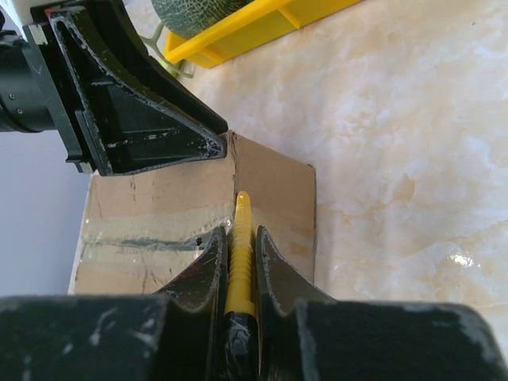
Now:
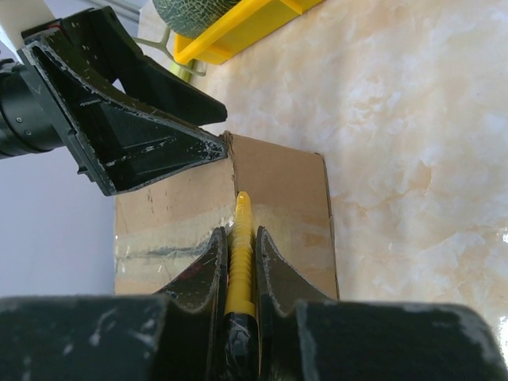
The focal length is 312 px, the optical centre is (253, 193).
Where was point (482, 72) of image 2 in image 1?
[465, 98]
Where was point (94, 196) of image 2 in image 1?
[55, 191]
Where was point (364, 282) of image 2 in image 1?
[345, 287]
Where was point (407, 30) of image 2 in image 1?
[398, 54]
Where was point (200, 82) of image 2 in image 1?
[187, 84]
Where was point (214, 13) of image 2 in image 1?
[213, 16]
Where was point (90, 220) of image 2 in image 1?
[48, 216]
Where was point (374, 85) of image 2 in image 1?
[364, 101]
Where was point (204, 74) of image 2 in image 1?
[191, 76]
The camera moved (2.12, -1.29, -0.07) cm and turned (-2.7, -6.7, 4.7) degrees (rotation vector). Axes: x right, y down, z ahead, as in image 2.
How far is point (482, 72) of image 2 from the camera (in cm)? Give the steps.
In image 1: (465, 98)
Lens distortion: small
Corrected for the turn = (465, 98) rotated by (2.7, 6.7, -4.7) degrees = (517, 51)
Disparity in x = 517 - 482 = 35 px
Pixels from centre = 517 - 253 = 264 px
Depth = (focal length · move right - pixels from centre · move ahead) / disparity = (312 · 2.12 - 264 · (-0.07)) / 35 = (661.44 - (-18.48)) / 35 = 679.92 / 35 = 19.4 cm
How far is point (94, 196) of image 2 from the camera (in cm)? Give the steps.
In image 1: (55, 191)
Lens distortion: small
Corrected for the turn = (55, 191) rotated by (2.7, 6.7, -4.7) degrees = (103, 191)
Disparity in x = 103 - 94 = 9 px, too small to triangulate
Estimated depth ≈ 75.4 cm
